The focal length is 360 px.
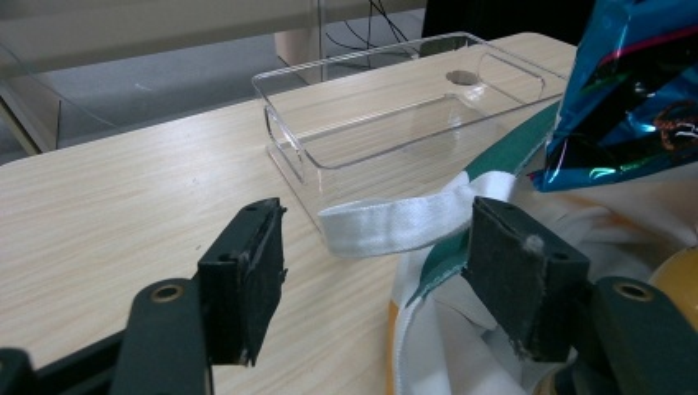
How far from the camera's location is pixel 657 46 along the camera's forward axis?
0.326ft

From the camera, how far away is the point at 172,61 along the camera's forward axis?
6.997 ft

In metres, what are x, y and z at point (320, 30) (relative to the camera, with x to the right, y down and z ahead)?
(-0.128, -0.758, 1.610)

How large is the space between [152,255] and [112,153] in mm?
164

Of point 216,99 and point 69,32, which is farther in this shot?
point 216,99

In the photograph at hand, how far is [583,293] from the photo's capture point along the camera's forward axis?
69mm

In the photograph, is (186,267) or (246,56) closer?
(186,267)

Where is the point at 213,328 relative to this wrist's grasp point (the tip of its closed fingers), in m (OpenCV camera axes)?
(-0.037, 0.019, -0.042)

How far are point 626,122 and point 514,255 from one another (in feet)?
0.213

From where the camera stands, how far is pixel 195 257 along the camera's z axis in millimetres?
273

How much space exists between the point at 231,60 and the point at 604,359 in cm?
239.0

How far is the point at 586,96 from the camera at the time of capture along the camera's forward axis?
0.359 feet

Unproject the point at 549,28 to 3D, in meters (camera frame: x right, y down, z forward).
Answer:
(0.666, -0.562, 1.176)

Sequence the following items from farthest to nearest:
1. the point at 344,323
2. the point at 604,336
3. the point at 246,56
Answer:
the point at 246,56, the point at 344,323, the point at 604,336

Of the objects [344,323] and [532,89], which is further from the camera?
[532,89]

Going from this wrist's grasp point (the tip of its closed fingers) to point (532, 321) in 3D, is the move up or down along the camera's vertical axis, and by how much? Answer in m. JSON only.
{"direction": "down", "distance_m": 0.018}

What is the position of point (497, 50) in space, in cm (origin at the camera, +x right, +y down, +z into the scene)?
(16.1, -15.9, 38.2)

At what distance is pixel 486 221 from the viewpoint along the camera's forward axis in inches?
3.63

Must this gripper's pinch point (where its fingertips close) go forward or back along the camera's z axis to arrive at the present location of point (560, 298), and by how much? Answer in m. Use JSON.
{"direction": "back", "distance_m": 0.044}

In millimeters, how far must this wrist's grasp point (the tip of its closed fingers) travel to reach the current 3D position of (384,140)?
284

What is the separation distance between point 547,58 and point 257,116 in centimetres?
45.4

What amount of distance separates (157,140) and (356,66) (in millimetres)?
233

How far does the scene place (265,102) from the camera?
30.2cm

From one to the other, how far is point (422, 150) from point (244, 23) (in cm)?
135.2

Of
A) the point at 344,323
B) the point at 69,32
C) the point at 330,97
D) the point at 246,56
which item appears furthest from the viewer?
the point at 246,56

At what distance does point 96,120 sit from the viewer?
5.424ft

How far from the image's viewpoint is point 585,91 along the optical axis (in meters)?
0.110
